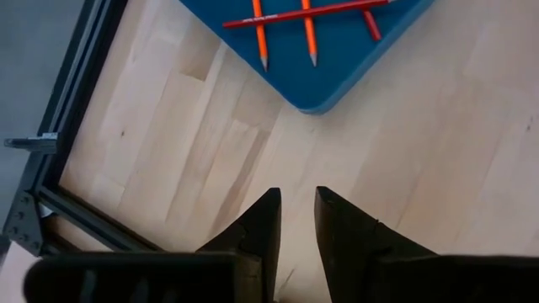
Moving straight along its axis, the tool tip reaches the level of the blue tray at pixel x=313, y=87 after 179 millimetres.
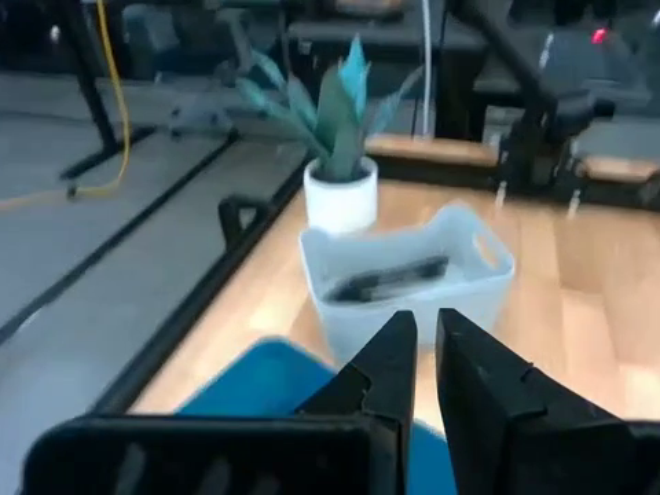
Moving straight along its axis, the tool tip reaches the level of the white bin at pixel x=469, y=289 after 279 millimetres.
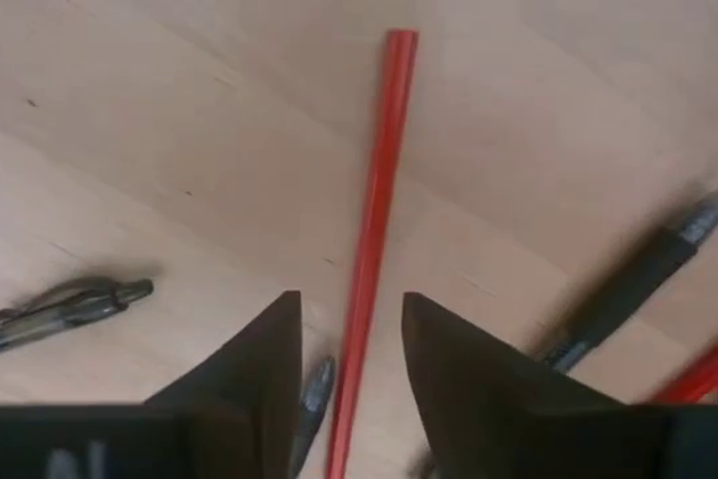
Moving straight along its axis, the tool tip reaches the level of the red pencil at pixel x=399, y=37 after 24 millimetres.
